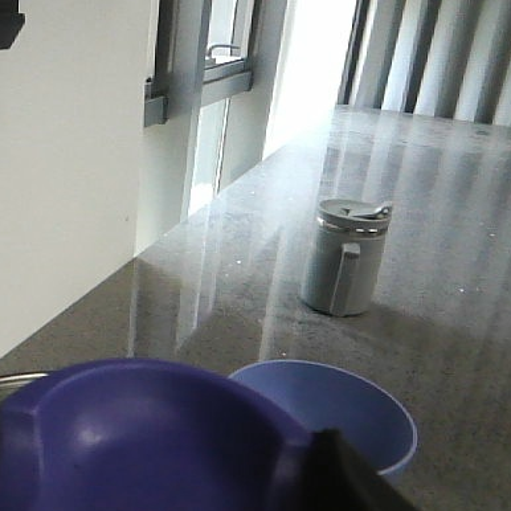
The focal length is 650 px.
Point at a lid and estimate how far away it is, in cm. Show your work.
Pixel: (346, 213)
Endpoints: (318, 212), (389, 216)
Span in pixels = sqrt((389 - 318)**2 + (216 - 212)**2) = 71 px
Physical span ~ 8.0 cm
Distance = focal length * physical span / span in pixels = 650 * 8.0 / 71 = 73.2 cm
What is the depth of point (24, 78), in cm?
55.9
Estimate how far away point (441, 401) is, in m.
0.638
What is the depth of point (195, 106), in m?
1.669
